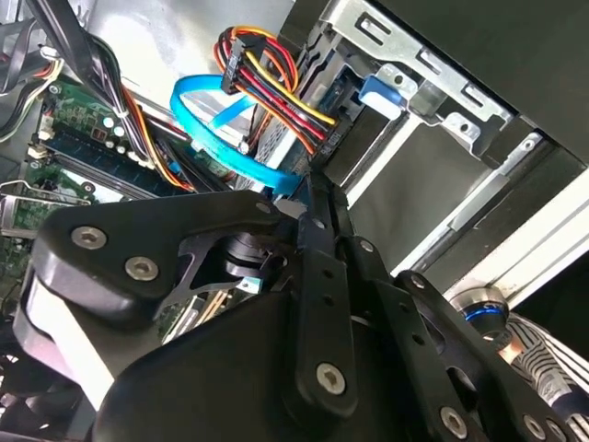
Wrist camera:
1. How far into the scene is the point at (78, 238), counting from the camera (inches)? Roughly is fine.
Relative to the camera, the point at (78, 238) sits at a depth of 3 in.
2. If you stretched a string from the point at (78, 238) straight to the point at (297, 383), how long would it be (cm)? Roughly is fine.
As the crow flies, the point at (78, 238) to the point at (297, 383) is 5 cm.
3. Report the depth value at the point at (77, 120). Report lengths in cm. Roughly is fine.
Relative to the camera, the point at (77, 120) sits at a depth of 28 cm.
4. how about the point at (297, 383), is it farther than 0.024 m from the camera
yes
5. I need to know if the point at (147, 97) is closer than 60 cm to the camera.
yes
